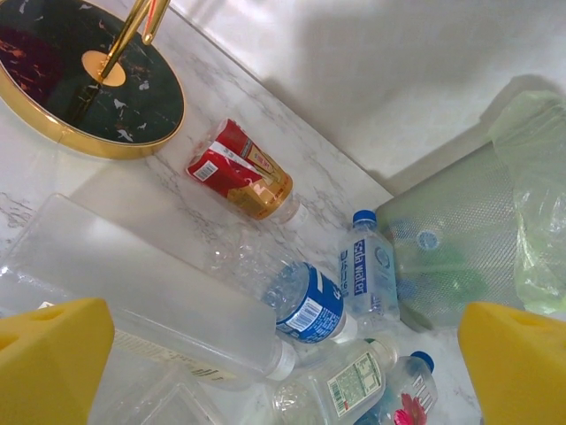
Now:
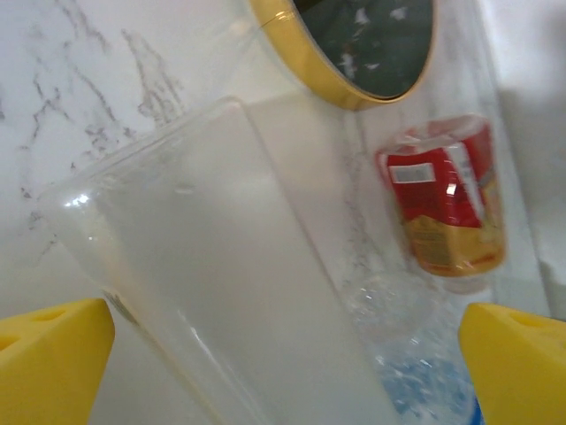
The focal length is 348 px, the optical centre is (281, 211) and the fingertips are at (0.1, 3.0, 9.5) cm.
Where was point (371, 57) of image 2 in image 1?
[138, 122]
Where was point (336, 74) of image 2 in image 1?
[119, 145]
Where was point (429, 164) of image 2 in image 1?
[209, 161]
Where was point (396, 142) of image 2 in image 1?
[191, 157]
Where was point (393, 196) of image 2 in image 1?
[209, 188]
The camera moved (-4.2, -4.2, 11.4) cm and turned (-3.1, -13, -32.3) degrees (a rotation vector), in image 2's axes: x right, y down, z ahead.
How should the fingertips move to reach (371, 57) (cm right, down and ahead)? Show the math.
In image 1: (138, 122)
Lens distortion: small
With the camera's turn undone = (138, 122) rotated by (3.1, 13, 32.3) degrees = (289, 67)
Disparity in x = 289 − 371 = -82 px
Pixels from centre = 289 − 281 = 8 px
Depth = (focal length × move right − pixels from centre × move ahead) ÷ disparity = (348 × (-4.2) − 8 × 11.4) ÷ (-82) = (-1461.6 − 91.2) ÷ (-82) = -1552.8 ÷ (-82) = 18.9 cm
Right of the camera = (x − centre x) × depth ÷ focal length = (371 − 281) × 18.9 ÷ 348 = 4.9 cm
Down from the camera = (y − centre y) × depth ÷ focal length = (57 − 211) × 18.9 ÷ 348 = -8.4 cm
From the fingertips = (right, down, depth) − fingertips = (4.9, -8.4, 18.9) − (0.1, 3.0, 9.5) = (4.8, -11.4, 9.4) cm
Between the fingers? no
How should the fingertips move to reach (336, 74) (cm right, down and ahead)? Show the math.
In image 1: (119, 145)
Lens distortion: small
With the camera's turn undone = (119, 145) rotated by (3.1, 13, 32.3) degrees = (263, 78)
Disparity in x = 263 − 336 = -73 px
Pixels from centre = 263 − 281 = -18 px
Depth = (focal length × move right − pixels from centre × move ahead) ÷ disparity = (348 × (-4.2) − (-18) × 11.4) ÷ (-73) = (-1461.6 − (-205.2)) ÷ (-73) = -1256.4 ÷ (-73) = 17.2 cm
Right of the camera = (x − centre x) × depth ÷ focal length = (336 − 281) × 17.2 ÷ 348 = 2.7 cm
Down from the camera = (y − centre y) × depth ÷ focal length = (74 − 211) × 17.2 ÷ 348 = -6.8 cm
From the fingertips = (right, down, depth) − fingertips = (2.7, -6.8, 17.2) − (0.1, 3.0, 9.5) = (2.6, -9.8, 7.7) cm
Between the fingers? no
